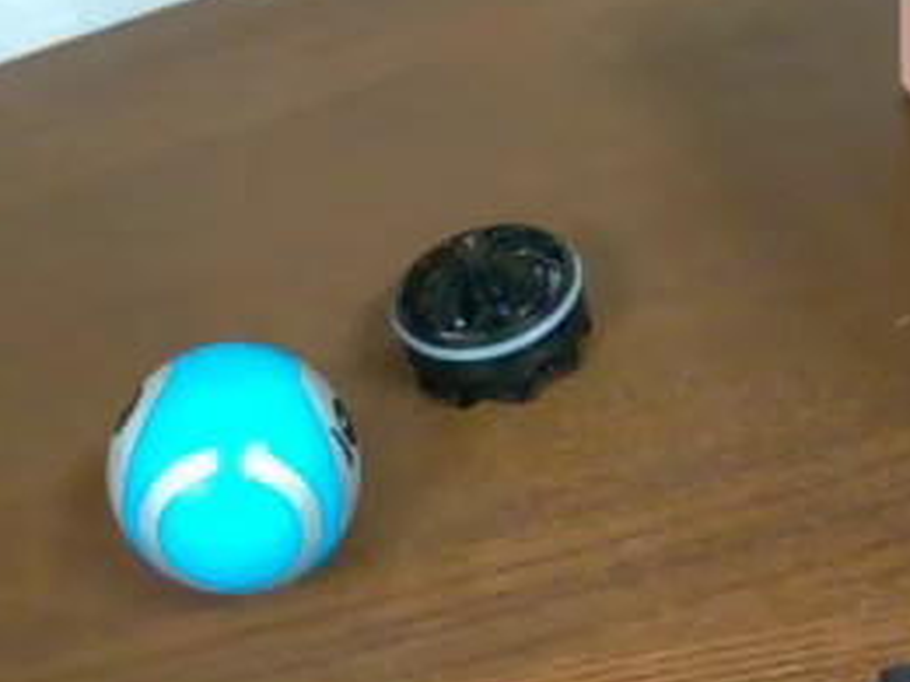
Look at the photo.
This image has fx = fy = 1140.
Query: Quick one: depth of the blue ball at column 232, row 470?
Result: 25.0 cm
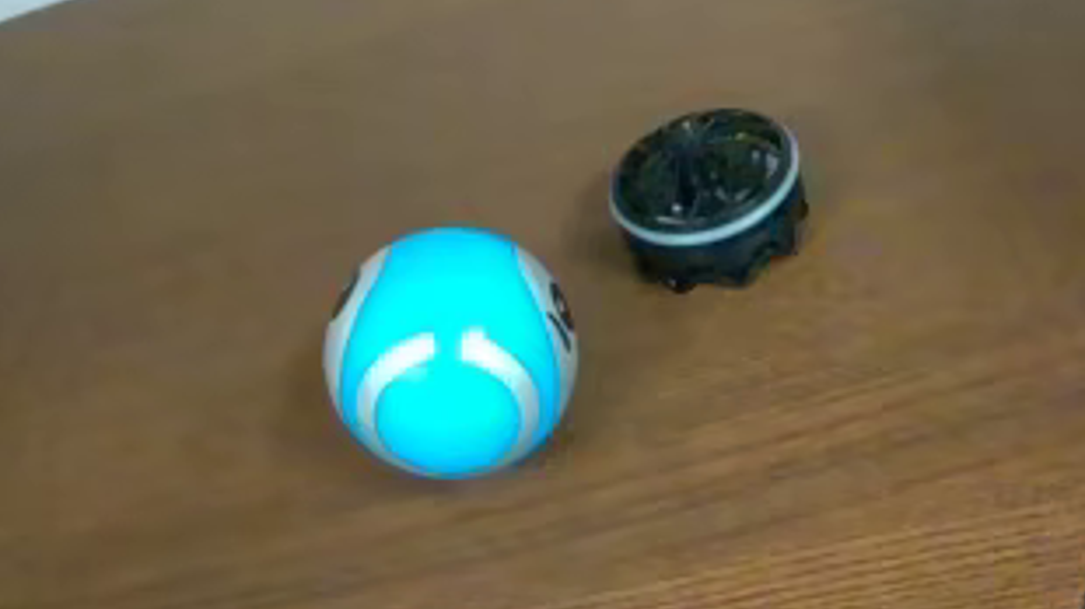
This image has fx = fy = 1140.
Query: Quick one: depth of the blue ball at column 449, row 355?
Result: 25.0 cm
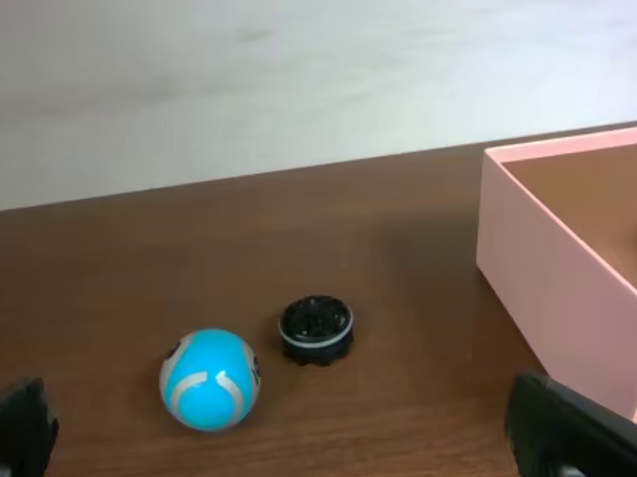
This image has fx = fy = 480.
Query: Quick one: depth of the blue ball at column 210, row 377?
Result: 27.0 cm
